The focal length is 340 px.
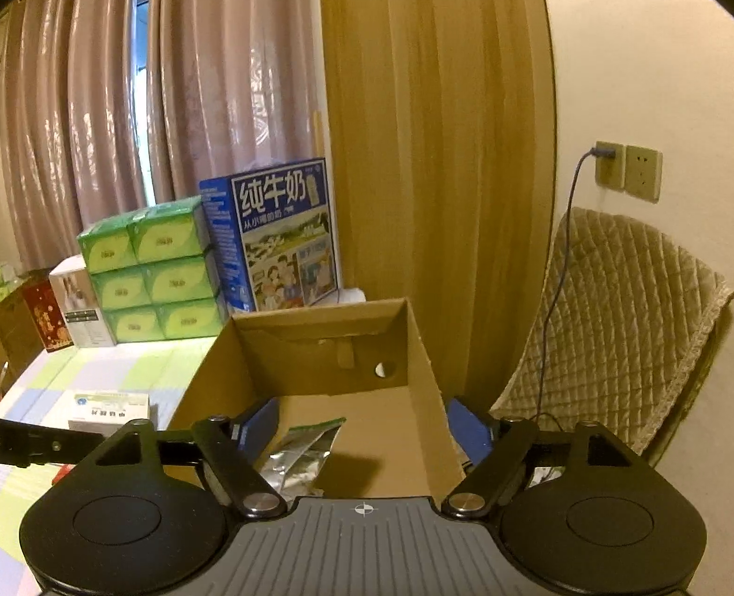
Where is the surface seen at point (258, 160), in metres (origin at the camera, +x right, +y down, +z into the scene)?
(-0.427, -0.554, 1.274)

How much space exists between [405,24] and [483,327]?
2.307ft

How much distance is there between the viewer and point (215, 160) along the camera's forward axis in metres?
1.264

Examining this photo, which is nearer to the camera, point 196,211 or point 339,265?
point 196,211

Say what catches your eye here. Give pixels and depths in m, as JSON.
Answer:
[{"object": "quilted beige cover", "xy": [621, 330], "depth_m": 0.459}]

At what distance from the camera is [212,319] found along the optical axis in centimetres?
57.6

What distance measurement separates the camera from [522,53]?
21.58 inches

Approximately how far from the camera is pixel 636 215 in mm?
458

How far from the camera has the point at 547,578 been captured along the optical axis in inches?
1.33

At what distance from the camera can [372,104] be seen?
57.9 centimetres

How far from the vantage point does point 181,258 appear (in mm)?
519

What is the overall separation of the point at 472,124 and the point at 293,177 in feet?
1.199

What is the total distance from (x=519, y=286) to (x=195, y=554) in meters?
0.852

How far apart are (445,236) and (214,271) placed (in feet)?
1.494

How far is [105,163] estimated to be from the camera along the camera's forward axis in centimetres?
113.8

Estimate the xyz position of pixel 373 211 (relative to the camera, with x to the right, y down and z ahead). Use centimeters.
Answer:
(1.2, -17.0, 66.8)

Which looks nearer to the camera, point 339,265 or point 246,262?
point 246,262

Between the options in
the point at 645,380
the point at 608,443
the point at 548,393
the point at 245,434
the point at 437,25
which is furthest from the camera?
the point at 548,393
